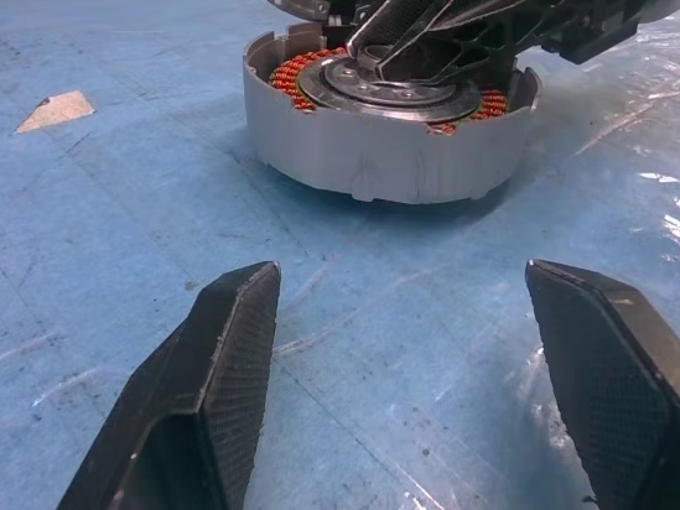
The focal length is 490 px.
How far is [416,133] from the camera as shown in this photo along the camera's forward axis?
121 mm

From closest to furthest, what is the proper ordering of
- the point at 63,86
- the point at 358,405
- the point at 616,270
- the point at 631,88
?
the point at 358,405 → the point at 616,270 → the point at 63,86 → the point at 631,88

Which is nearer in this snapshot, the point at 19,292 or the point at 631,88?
the point at 19,292

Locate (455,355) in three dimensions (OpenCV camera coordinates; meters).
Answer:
(0.025, 0.022, 0.107)

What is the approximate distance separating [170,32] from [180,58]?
43mm

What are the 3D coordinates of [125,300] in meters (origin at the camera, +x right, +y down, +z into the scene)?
(-0.050, 0.011, 0.116)

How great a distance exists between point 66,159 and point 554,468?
0.548 ft

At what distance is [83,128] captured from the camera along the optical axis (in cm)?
18.0

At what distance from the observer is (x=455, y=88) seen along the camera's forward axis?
0.15 meters

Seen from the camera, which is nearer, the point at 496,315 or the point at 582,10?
the point at 496,315

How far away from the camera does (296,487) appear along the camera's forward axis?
0.09 m

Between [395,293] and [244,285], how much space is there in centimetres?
4.7

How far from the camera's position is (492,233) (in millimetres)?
140

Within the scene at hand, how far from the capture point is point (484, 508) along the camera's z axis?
83 mm

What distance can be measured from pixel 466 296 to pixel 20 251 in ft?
0.38

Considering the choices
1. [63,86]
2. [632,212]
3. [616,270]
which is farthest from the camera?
[63,86]

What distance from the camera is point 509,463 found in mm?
88

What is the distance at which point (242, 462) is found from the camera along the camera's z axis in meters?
0.07

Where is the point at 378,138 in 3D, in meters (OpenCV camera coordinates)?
(0.010, -0.030, 0.123)

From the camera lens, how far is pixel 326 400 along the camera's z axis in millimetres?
98

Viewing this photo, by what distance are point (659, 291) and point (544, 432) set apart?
2.34 inches

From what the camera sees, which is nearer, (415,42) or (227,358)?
(227,358)

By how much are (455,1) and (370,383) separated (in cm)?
10.6
